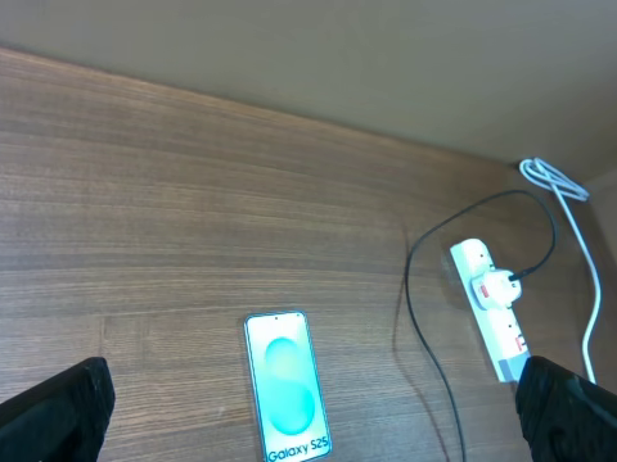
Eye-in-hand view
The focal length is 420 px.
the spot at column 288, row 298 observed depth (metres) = 0.47
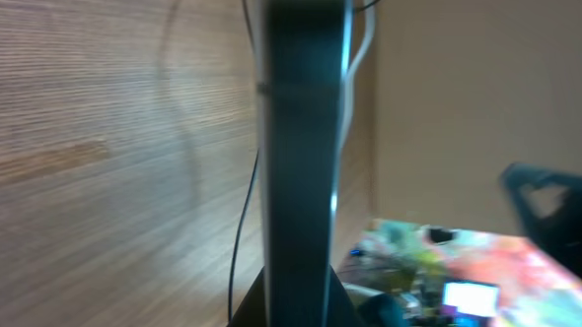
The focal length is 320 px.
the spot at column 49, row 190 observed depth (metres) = 0.22
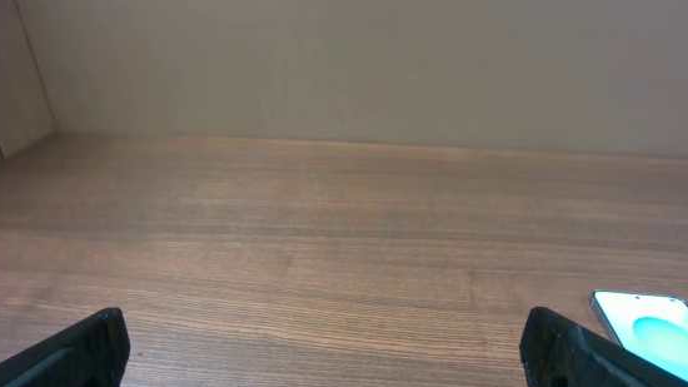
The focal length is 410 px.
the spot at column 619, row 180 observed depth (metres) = 0.54
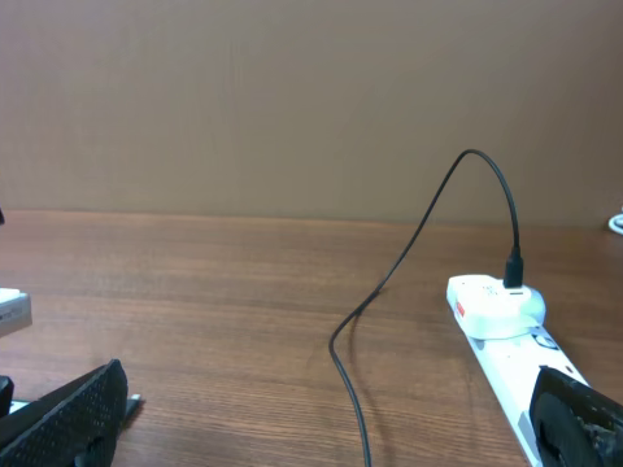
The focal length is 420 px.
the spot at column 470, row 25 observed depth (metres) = 0.51
